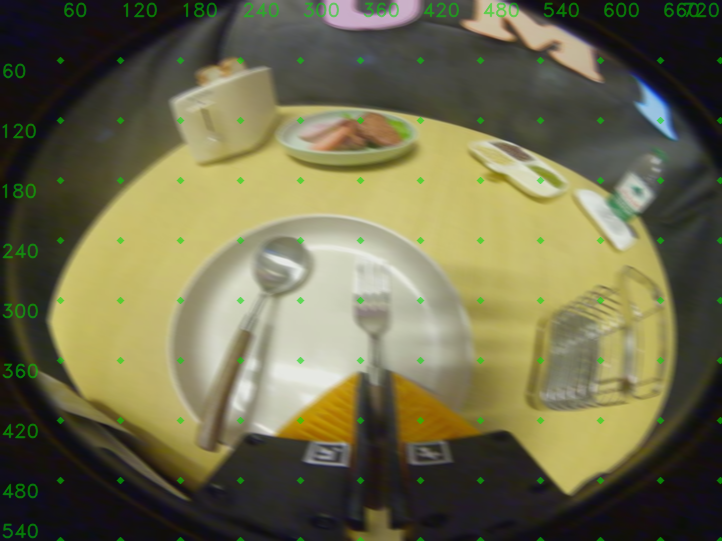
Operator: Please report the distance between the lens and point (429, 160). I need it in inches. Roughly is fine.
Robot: Roughly 13 inches
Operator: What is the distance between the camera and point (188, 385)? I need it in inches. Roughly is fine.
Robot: Roughly 5 inches
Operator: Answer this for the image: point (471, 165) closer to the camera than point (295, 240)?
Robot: No
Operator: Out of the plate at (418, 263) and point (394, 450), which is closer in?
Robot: Point (394, 450)
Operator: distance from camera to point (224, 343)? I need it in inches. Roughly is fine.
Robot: Roughly 7 inches
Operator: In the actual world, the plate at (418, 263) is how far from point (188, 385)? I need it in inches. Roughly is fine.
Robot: Roughly 8 inches
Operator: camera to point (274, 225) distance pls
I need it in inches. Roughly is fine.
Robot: Roughly 8 inches
